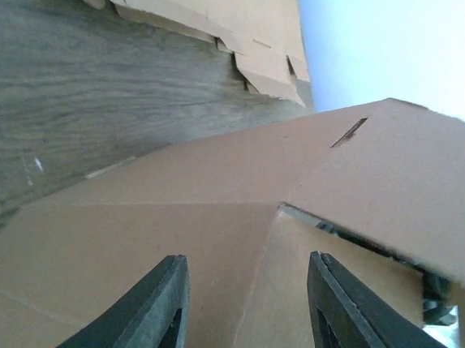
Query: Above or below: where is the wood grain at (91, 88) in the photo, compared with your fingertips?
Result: In the photo, the wood grain at (91, 88) is above the fingertips.
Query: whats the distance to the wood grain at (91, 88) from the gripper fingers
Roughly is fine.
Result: It measures 30 centimeters.
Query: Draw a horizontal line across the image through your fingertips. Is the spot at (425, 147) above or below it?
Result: The spot at (425, 147) appears above the fingertips in the image.
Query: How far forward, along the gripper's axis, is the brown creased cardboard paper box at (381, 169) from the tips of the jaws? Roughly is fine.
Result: Still 7 centimeters.
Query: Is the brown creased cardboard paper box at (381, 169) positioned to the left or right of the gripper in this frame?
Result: It's right for the brown creased cardboard paper box at (381, 169).
